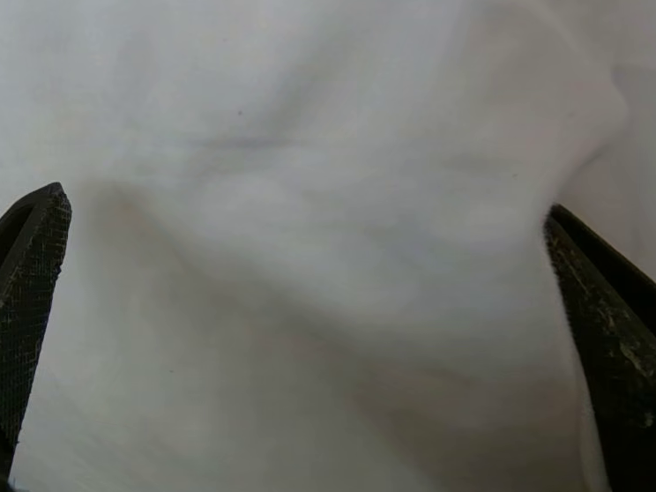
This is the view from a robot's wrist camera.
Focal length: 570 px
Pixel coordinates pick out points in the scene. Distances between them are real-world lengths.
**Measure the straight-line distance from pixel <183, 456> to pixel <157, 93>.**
11.1 centimetres

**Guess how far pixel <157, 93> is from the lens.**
13.8 centimetres

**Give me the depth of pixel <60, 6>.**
15.0 centimetres

